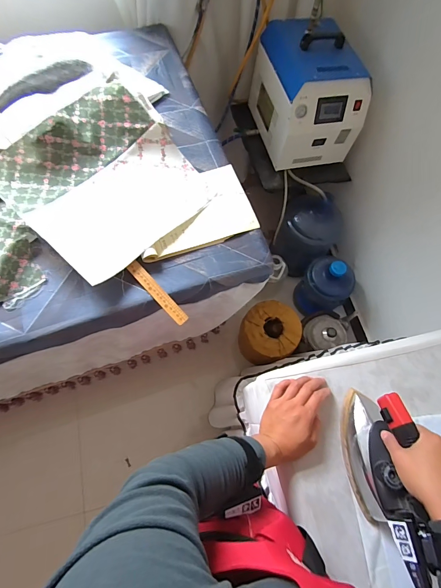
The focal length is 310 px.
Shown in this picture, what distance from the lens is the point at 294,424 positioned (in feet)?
1.626

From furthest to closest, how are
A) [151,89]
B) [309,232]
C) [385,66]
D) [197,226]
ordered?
[309,232] > [385,66] > [151,89] > [197,226]

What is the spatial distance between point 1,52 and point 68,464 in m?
1.339

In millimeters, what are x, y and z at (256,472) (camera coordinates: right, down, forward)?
(52, 256, 447)

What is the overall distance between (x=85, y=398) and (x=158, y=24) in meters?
1.343

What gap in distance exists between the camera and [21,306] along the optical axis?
63.2 cm

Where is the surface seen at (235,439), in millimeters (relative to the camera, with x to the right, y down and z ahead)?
(22, 212, 454)

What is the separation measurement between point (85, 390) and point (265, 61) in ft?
4.562

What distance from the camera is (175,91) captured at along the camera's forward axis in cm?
87.3

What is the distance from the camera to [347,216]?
4.461 ft

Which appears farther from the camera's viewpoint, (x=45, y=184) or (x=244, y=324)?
(x=244, y=324)

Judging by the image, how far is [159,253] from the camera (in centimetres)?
67.5

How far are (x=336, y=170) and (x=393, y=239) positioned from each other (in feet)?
1.133

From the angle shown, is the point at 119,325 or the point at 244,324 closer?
the point at 119,325

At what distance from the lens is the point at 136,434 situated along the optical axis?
4.322ft

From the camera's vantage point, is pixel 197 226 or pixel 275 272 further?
pixel 275 272

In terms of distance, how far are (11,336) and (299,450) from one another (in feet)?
1.861

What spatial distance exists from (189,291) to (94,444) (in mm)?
943

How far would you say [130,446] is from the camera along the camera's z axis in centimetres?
128.9

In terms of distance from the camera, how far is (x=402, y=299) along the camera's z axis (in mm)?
1198

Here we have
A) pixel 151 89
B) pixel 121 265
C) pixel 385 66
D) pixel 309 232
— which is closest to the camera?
pixel 121 265

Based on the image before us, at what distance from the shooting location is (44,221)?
0.624 metres

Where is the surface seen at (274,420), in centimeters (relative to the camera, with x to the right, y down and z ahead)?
(8.9, 20.9, 51.6)
